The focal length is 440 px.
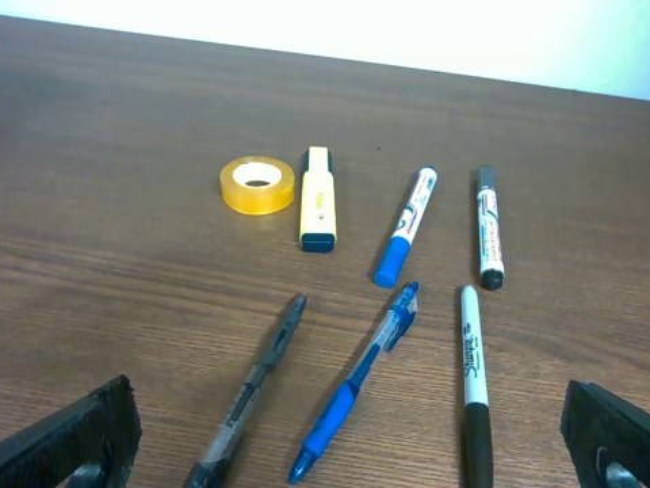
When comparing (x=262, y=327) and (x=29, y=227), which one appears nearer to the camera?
(x=262, y=327)

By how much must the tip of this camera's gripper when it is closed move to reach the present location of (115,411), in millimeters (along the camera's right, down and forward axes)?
(-47, -2, -6)

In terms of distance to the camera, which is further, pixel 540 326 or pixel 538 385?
pixel 540 326

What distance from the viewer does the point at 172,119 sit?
17.25 inches

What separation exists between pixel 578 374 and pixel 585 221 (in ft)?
0.523

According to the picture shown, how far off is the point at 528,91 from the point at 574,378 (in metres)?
0.414

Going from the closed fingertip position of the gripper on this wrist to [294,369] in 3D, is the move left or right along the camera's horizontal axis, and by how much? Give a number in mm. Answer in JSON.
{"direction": "left", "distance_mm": 23}

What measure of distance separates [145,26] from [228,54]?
129 mm

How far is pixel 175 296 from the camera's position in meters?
0.283

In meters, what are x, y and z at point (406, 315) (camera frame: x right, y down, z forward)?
(0.051, 0.044, 0.272)

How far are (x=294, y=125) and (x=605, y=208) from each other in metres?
0.302

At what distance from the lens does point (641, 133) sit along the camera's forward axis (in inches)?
18.80

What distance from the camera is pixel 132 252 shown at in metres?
0.308

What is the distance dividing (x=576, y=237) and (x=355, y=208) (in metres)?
0.181

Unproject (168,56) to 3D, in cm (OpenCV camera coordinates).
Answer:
(-19.0, -22.9, 54.6)

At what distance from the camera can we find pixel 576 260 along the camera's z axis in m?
0.323

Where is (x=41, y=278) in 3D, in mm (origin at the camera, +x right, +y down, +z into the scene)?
(-179, 22, 289)

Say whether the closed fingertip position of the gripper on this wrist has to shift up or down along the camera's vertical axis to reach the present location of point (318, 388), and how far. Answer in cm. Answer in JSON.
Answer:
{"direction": "down", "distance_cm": 4.5}

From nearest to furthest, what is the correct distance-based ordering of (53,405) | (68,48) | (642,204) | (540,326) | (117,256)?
(53,405) → (540,326) → (117,256) → (642,204) → (68,48)

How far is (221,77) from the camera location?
1.671ft

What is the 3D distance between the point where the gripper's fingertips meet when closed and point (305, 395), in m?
0.152

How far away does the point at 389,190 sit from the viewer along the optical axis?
373mm

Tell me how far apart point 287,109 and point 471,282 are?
0.902 ft

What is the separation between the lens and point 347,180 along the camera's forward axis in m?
0.380

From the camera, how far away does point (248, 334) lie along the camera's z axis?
0.869 ft

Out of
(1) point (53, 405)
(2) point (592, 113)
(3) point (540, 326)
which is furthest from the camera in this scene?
(2) point (592, 113)
